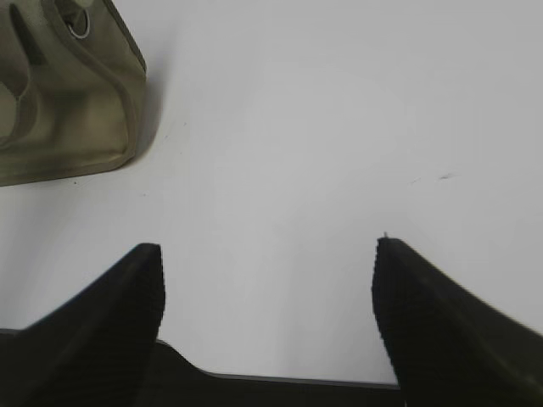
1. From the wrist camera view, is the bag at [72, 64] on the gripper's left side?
Yes.
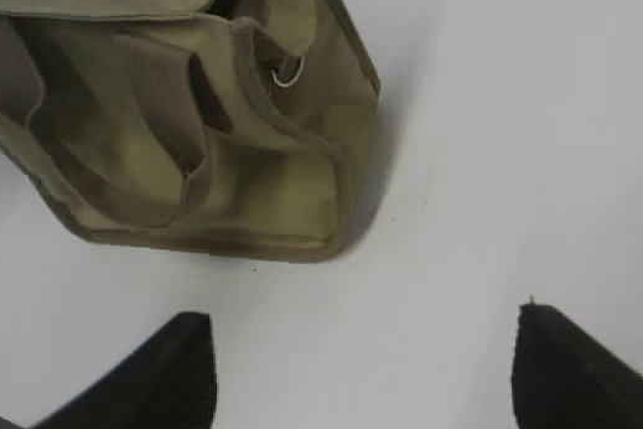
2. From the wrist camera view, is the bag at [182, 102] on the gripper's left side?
Yes.
